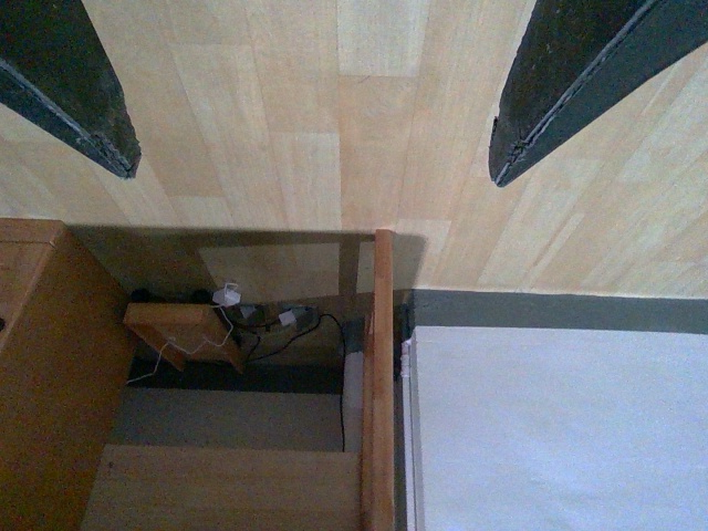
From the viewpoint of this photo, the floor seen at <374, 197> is 92 cm away.
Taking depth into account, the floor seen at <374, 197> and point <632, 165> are 49 cm apart.
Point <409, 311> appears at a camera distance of 130 cm.
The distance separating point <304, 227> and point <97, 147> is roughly 93 cm.
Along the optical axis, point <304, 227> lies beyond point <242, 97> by 31 cm.
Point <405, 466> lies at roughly 107 cm from the camera.
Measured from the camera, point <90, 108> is 8 cm away.
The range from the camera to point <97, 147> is 9 cm.
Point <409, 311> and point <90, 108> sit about 125 cm from each other.
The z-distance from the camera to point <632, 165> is 82 cm.
